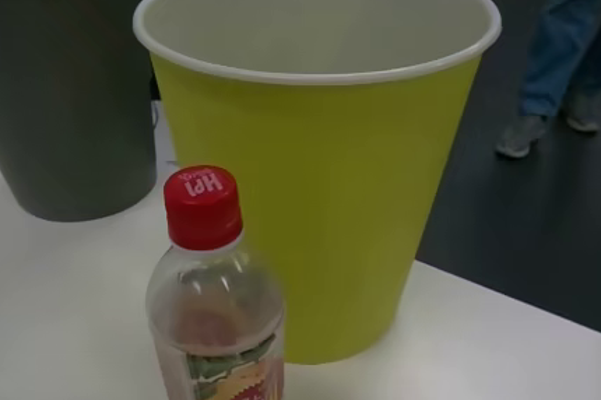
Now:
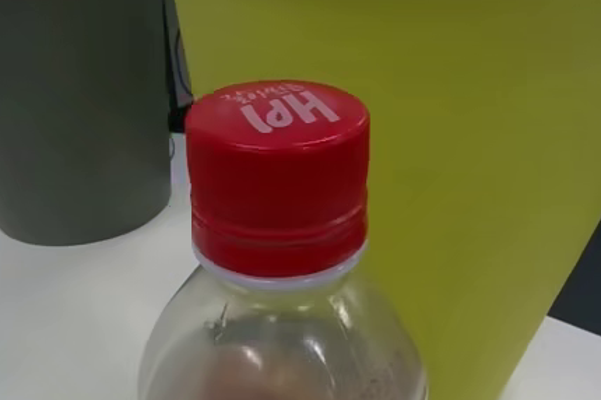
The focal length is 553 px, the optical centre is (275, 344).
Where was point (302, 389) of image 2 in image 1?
[218, 297]
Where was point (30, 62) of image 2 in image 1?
[50, 87]
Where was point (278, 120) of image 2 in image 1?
[198, 190]
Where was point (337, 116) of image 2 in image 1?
[222, 186]
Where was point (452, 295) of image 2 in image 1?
[330, 255]
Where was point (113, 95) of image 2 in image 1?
[111, 107]
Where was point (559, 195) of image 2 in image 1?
[382, 196]
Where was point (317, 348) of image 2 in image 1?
[223, 280]
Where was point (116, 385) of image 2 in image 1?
[123, 323]
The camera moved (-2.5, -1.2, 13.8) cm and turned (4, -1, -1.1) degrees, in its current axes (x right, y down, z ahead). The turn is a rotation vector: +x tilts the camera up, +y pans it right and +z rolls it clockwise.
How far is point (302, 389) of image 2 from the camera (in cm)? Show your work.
In image 1: (218, 297)
Lens distortion: small
Without the rotation = (218, 297) rotated by (-4, 1, 1.1) degrees = (228, 335)
Shift in x = 228 - 302 = -74 px
Pixels from centre = 228 - 275 = -47 px
Depth = (focal length × move right - pixels from centre × move ahead) / shift = (553 × (-2.5) - (-47) × 13.8) / (-74) = (-1382.5 - (-648.6)) / (-74) = -733.9 / (-74) = 9.9 cm
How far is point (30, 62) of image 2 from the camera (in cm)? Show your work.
In image 1: (50, 87)
Lens distortion: small
Without the rotation = (50, 87) rotated by (-4, 1, 1.1) degrees = (72, 130)
Shift in y = 130 - 62 = 68 px
Pixels from centre = 130 - 344 = -214 px
Depth = (focal length × move down - pixels from centre × move ahead) / shift = (553 × (-1.2) - (-214) × 13.8) / 68 = (-663.6 - (-2953.2)) / 68 = 2289.6 / 68 = 33.7 cm
